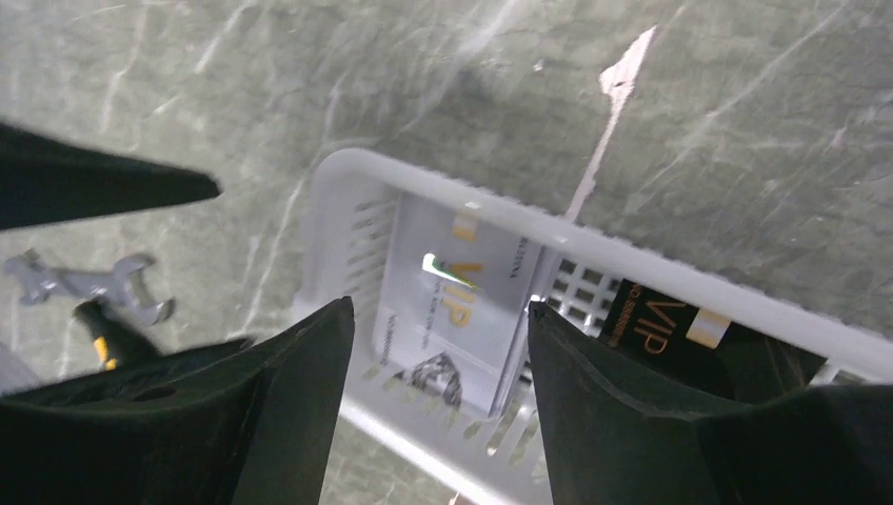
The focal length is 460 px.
> Quick sanity check: is the basket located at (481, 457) closer than 10 centimetres to the end effector tips? Reply YES or NO.
YES
